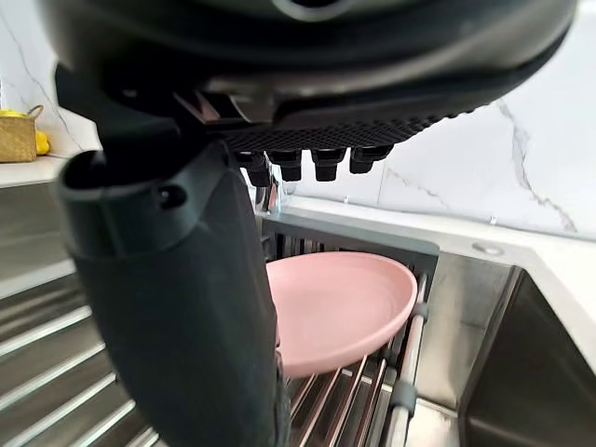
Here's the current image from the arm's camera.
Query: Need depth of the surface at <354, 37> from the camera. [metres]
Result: approximately 0.044 m
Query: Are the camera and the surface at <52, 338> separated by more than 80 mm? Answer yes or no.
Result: yes
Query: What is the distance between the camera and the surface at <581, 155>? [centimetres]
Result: approximately 33.7 cm
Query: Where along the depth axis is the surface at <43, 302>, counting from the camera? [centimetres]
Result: approximately 20.1 cm
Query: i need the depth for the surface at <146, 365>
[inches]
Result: approximately 2.1 in
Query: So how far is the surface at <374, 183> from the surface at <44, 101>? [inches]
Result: approximately 35.2 in
